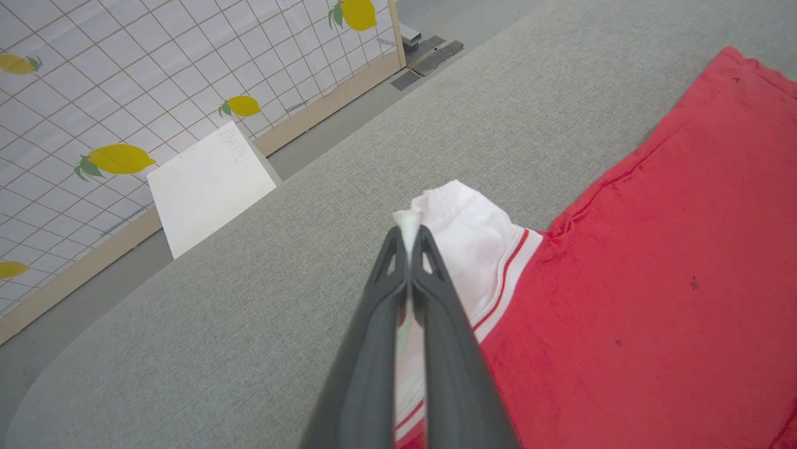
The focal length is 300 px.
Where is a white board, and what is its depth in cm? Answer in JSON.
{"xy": [209, 186], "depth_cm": 60.9}
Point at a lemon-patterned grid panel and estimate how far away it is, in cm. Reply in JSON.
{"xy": [124, 93], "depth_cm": 53.1}
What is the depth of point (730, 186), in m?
0.20
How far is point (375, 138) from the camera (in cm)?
30.3
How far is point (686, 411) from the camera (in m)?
0.15
